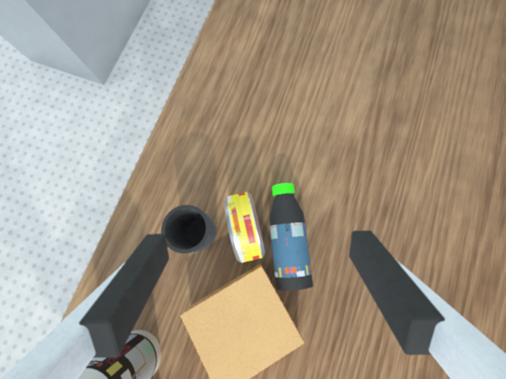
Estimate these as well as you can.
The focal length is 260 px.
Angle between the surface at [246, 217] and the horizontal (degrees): 8
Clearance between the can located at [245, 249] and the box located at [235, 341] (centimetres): 0.9
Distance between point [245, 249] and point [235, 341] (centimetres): 10.5
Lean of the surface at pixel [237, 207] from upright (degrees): 61
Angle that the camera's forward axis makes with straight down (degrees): 13
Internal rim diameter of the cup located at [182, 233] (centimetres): 4.6
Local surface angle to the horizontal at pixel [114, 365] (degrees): 90
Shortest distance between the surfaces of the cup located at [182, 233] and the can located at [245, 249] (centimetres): 1.9
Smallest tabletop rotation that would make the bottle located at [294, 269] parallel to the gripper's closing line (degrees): 86
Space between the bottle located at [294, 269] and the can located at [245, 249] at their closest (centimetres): 1.2
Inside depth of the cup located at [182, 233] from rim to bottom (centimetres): 7.9
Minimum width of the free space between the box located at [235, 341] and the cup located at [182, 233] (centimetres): 5.3
